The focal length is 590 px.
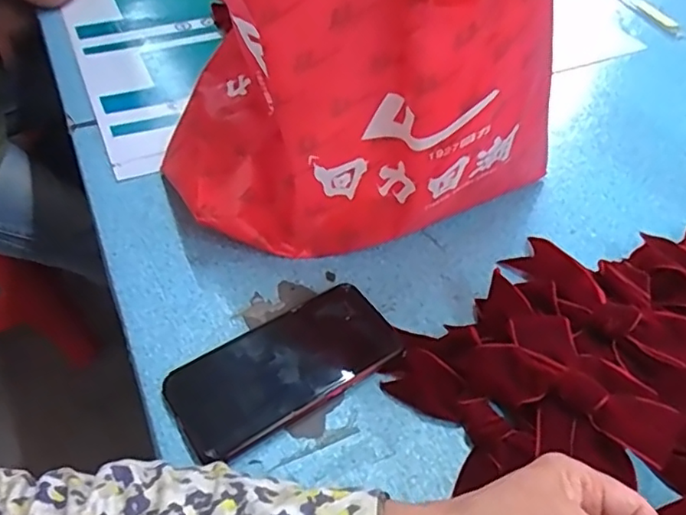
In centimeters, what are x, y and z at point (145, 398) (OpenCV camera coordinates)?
(-13.3, 9.5, 39.6)

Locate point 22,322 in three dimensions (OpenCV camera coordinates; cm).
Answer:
(-59.0, 12.0, 108.5)

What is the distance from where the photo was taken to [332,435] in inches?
15.09

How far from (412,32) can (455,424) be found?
0.807 feet

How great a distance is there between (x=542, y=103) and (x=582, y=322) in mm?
164

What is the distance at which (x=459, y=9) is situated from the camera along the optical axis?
11.88 inches

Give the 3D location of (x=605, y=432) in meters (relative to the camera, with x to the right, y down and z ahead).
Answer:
(0.156, 0.104, 0.351)

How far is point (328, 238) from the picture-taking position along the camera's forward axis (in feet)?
1.544

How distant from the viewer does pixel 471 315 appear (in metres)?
0.452

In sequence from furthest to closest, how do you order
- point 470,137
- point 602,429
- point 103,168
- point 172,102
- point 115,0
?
point 115,0
point 172,102
point 103,168
point 470,137
point 602,429

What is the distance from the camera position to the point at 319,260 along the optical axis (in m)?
0.488

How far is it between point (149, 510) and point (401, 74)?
0.285 metres

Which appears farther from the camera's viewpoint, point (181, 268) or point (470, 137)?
point (181, 268)

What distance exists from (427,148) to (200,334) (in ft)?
0.690

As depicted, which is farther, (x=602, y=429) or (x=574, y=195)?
(x=574, y=195)

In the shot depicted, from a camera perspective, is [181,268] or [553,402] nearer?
[553,402]

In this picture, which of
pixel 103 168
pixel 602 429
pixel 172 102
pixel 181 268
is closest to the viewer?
pixel 602 429

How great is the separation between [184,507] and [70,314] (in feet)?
2.991

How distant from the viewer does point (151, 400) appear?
395 millimetres

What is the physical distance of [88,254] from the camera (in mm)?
928

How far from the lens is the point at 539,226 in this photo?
1.715ft

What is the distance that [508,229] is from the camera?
51.8 centimetres

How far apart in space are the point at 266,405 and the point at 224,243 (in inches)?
6.41
